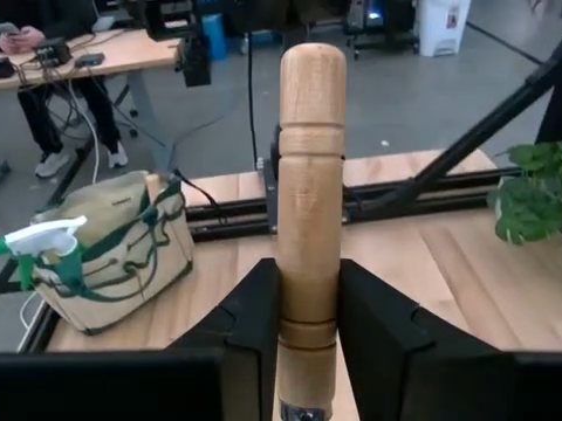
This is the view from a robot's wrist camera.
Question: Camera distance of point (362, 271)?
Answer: About 9.4 centimeters

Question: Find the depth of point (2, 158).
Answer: About 279.3 centimeters

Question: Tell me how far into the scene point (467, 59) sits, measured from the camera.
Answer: About 344.6 centimeters

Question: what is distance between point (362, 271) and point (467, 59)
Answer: About 399.2 centimeters

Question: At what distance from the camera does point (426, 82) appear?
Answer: About 312.5 centimeters

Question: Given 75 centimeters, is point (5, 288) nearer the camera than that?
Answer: No

